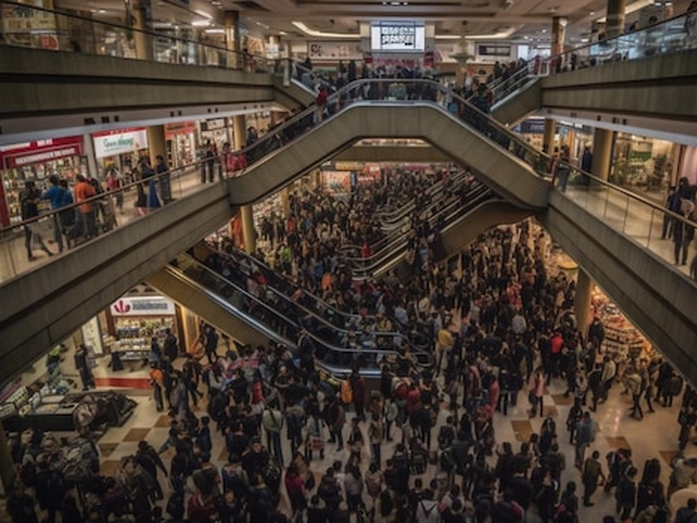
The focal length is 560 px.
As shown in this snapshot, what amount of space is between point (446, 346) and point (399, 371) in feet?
6.50

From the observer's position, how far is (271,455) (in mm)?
10781

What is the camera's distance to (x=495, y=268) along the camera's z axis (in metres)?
17.5

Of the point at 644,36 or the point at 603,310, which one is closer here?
the point at 644,36

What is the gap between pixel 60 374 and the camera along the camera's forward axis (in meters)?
14.0

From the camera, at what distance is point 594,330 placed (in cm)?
1294

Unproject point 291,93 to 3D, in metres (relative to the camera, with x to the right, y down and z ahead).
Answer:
(-2.30, -6.87, 23.18)

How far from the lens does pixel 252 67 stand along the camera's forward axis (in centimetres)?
2121

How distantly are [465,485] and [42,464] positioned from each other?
672 cm

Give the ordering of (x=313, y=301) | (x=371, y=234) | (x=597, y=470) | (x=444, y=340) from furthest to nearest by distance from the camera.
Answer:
(x=371, y=234), (x=313, y=301), (x=444, y=340), (x=597, y=470)

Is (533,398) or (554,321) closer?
(533,398)

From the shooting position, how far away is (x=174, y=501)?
27.8 ft

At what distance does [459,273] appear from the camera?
20.3m

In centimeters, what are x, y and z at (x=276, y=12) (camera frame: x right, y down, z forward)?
(-297, -1038, 2375)

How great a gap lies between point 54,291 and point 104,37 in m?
5.81

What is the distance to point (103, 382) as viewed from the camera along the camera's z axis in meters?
14.4

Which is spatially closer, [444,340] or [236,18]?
[444,340]

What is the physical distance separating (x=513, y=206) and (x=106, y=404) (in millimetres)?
12103

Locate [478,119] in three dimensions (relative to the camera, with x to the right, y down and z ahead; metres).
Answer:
(3.35, -3.63, 14.18)

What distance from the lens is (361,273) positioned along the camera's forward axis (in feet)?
62.0

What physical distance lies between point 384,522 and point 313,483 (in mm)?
1298

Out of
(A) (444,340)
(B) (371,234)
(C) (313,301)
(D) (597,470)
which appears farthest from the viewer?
(B) (371,234)

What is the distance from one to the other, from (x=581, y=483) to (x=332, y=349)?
613 centimetres
